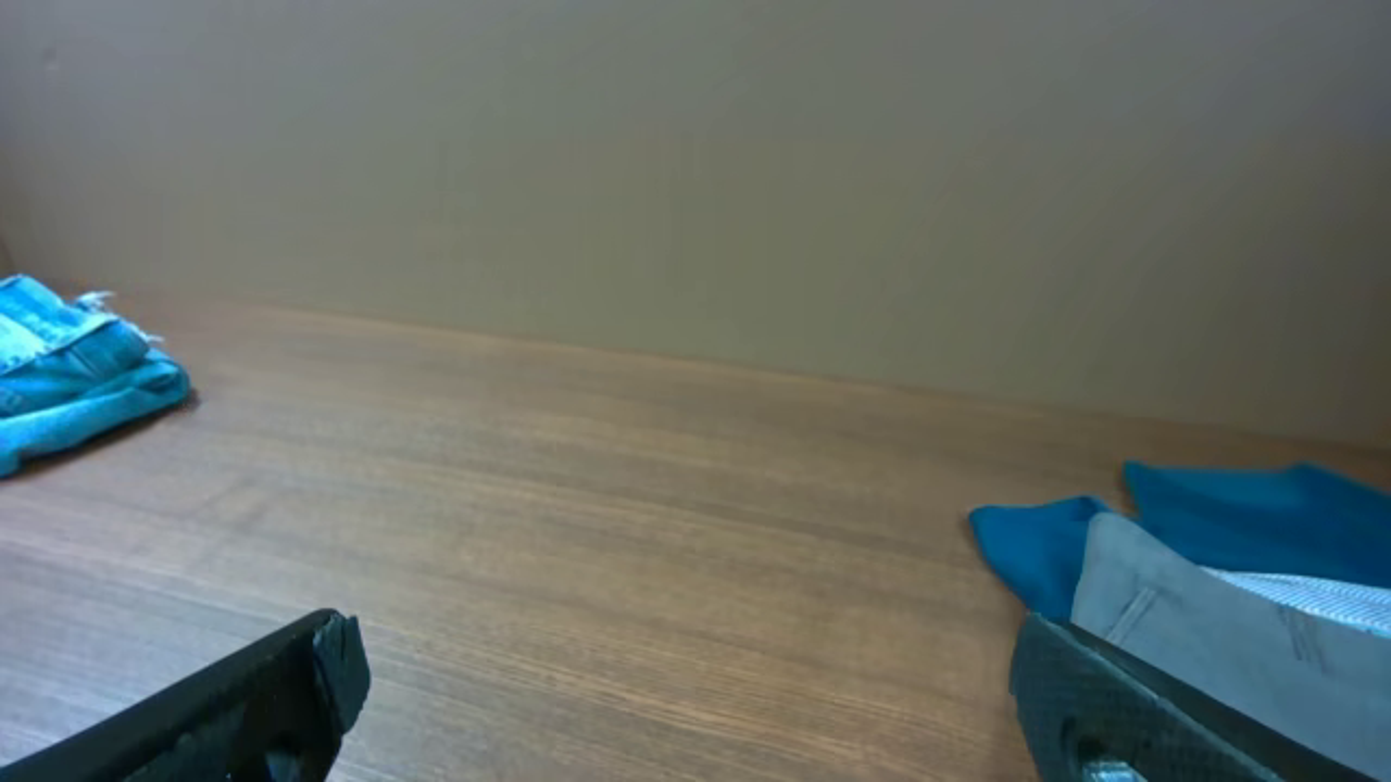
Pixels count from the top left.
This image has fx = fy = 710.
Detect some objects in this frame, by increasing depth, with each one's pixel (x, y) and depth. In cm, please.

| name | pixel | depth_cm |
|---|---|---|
| blue denim garment | [1298, 520] | 43.5 |
| blue denim garment | [74, 372] | 49.7 |

